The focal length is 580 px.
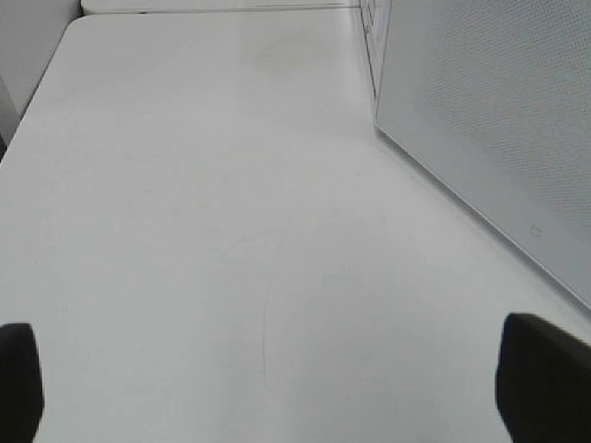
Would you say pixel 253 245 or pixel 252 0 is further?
pixel 252 0

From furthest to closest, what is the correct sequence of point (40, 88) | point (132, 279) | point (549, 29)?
point (40, 88) → point (132, 279) → point (549, 29)

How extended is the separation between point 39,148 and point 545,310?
460mm

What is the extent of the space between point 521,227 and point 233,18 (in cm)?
43.2

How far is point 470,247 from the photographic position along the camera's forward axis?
46.0 cm

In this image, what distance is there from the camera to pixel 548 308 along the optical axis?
423 mm

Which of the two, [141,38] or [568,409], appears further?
[141,38]

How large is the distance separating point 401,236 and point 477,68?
0.139m

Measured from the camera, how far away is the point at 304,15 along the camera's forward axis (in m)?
0.694

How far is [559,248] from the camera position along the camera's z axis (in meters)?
0.414

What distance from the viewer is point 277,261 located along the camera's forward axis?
0.453 m

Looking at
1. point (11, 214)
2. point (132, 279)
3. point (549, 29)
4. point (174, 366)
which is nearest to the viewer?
point (549, 29)

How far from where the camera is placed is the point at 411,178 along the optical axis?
0.511m

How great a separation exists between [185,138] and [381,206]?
0.201m

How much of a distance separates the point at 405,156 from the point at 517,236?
126 millimetres

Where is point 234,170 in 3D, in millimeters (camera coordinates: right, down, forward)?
(-55, -46, 521)

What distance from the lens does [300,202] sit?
49.5cm

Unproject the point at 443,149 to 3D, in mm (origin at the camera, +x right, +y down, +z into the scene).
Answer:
(119, -58, 474)

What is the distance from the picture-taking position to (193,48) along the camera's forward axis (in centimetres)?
65.6

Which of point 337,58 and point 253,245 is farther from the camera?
point 337,58

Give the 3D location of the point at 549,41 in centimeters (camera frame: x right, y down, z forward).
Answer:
(14.6, -10.4, 34.4)

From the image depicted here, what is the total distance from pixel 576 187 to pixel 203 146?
31.6 centimetres

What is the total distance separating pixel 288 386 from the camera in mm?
385
